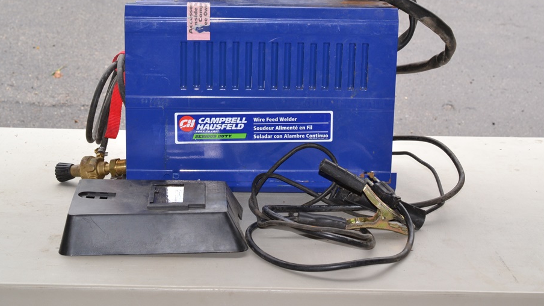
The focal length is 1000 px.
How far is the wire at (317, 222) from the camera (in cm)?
152.1
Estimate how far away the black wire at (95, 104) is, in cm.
174.4
